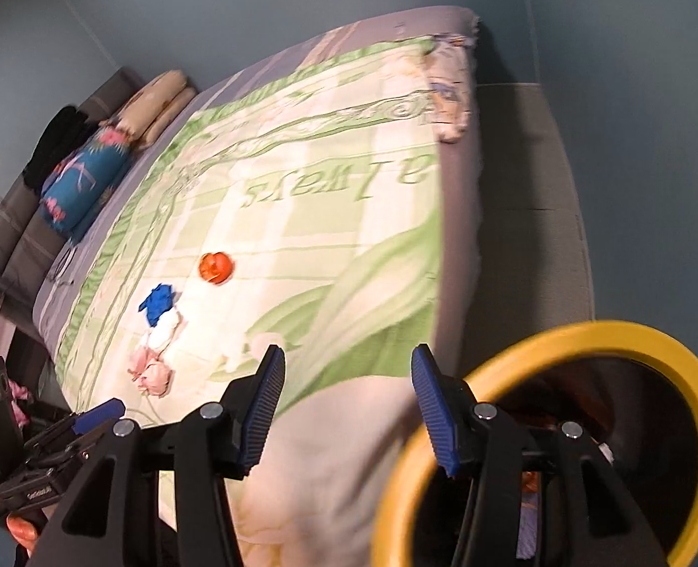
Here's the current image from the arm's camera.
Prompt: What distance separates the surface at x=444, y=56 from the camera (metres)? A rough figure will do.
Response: about 0.58 metres

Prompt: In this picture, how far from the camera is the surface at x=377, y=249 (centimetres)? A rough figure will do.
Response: about 36 centimetres

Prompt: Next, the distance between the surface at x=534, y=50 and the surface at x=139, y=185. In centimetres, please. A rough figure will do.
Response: about 190 centimetres

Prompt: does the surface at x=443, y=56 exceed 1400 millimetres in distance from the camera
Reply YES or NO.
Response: NO

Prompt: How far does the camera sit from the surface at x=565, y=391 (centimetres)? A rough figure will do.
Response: about 19 centimetres

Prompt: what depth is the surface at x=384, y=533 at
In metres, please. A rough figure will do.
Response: about 0.15 metres

